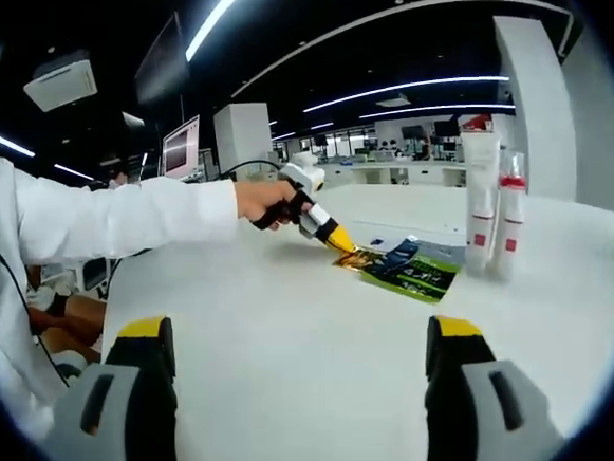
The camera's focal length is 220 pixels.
Question: distance from camera to point x=283, y=337? Roughly is fine. Reply in plain English.
Answer: Measured from the camera, point x=283, y=337 is 206 mm away.

Question: distance from camera to point x=321, y=324? Roughly is fine. Reply in plain English.
Answer: Measured from the camera, point x=321, y=324 is 220 mm away.

Question: distance from camera to point x=225, y=108? Roughly is fine. Reply in plain English.
Answer: Measured from the camera, point x=225, y=108 is 4130 mm away.

Question: distance from camera to point x=234, y=49? Roughly is fine. Reply in plain English.
Answer: Measured from the camera, point x=234, y=49 is 2205 mm away.

Question: distance from camera to point x=182, y=199? Roughly is fine. Reply in plain English.
Answer: Measured from the camera, point x=182, y=199 is 278 mm away.

Question: distance from camera to point x=477, y=247? Roughly is fine. Reply in plain English.
Answer: Measured from the camera, point x=477, y=247 is 222 mm away.

Question: Estimate how far point x=225, y=108 lies from point x=182, y=199 in the physical scene. Roughly is fine. Reply in plain English.
Answer: The direct distance between point x=182, y=199 and point x=225, y=108 works out to 4937 mm.

Question: Compute the depth of point x=258, y=44 in camera coordinates. Roughly is fine. Reply in plain English.
Answer: The z-distance from the camera to point x=258, y=44 is 2225 mm.

